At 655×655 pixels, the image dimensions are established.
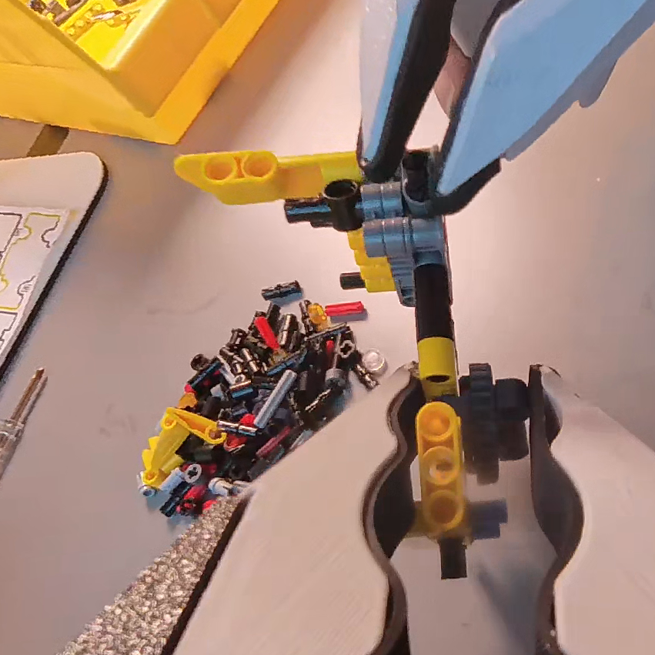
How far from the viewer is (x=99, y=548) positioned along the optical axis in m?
0.259

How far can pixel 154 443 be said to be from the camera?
25.7cm

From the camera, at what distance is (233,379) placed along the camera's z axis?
26.4cm

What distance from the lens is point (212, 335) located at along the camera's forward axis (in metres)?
0.292

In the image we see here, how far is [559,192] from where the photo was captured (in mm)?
234

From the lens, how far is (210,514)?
95 mm

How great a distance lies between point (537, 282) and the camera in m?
0.217

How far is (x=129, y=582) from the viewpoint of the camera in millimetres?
242

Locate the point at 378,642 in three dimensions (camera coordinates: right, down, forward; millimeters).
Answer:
(6, 37, 68)

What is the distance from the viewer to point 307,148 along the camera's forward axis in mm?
328
